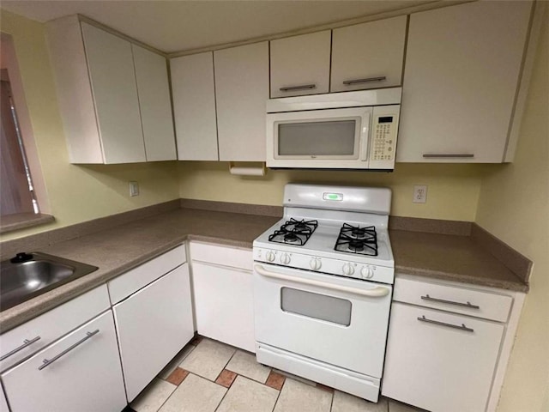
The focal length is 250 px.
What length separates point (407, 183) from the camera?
64.6 inches

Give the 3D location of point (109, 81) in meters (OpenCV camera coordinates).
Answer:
(-0.94, -0.71, 1.39)

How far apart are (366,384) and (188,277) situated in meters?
1.25

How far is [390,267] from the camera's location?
1.17m

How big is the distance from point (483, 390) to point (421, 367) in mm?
263

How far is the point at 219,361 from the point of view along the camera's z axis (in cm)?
172

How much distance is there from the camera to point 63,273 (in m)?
1.21

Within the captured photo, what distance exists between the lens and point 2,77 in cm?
150

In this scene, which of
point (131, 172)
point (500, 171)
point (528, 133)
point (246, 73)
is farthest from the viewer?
point (131, 172)

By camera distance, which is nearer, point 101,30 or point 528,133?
point 528,133

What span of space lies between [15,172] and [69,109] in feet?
2.28

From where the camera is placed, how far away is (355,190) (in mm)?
1641

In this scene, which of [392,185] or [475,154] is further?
[392,185]

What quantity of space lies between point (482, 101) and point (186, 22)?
156 cm

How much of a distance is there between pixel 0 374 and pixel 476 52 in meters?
2.27

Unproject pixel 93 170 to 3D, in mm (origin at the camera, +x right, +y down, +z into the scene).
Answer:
(-1200, -237, 1630)

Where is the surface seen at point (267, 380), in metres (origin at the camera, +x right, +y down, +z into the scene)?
(-0.05, 1.13, 1.58)

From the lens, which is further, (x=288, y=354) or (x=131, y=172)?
(x=131, y=172)

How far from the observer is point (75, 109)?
1.39 metres

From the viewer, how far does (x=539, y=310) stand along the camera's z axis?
94 cm

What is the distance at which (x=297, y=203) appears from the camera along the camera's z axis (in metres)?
1.79

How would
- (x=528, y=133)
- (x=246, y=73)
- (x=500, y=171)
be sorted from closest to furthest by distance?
(x=528, y=133) < (x=500, y=171) < (x=246, y=73)

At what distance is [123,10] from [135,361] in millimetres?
1821
